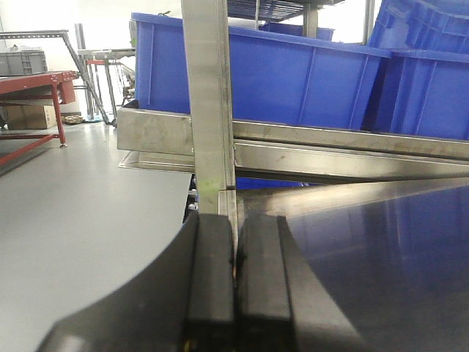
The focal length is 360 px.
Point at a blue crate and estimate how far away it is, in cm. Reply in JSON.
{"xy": [423, 102], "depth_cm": 63.5}
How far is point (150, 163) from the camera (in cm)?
65.0
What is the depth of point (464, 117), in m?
0.644
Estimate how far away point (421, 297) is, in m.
0.314
